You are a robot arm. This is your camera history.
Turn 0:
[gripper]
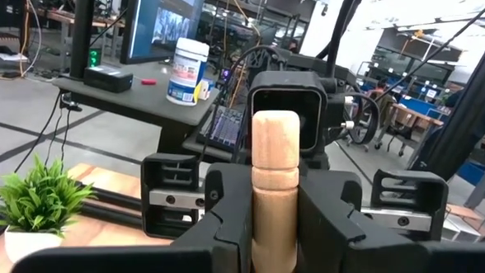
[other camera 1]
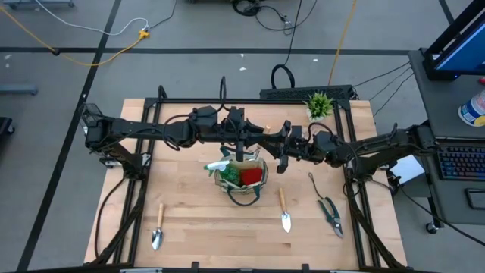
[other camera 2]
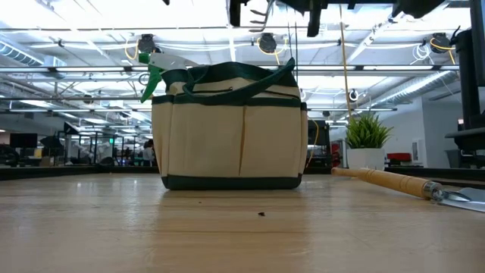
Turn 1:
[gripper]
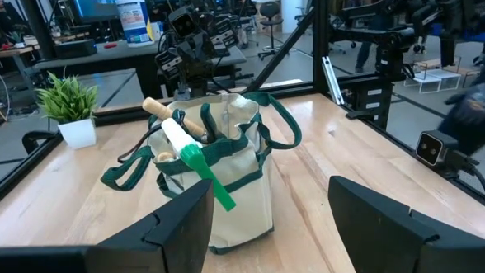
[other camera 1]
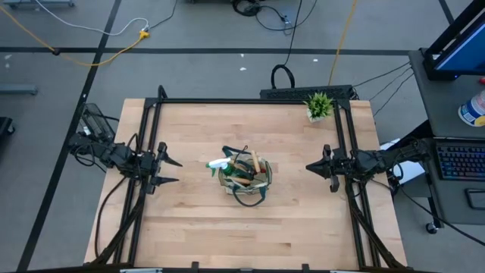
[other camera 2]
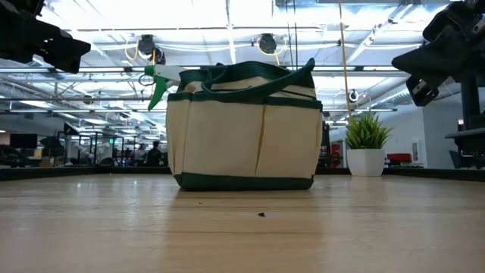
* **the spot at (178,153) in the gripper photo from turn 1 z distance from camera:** 0.21 metres.
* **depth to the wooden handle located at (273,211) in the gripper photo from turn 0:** 0.09 metres.
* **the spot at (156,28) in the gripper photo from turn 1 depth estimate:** 1.20 metres.
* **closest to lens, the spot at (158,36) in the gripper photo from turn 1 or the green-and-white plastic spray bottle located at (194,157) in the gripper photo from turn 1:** The green-and-white plastic spray bottle located at (194,157) in the gripper photo from turn 1.
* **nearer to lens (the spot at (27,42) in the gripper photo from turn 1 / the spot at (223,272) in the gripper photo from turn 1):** The spot at (223,272) in the gripper photo from turn 1.
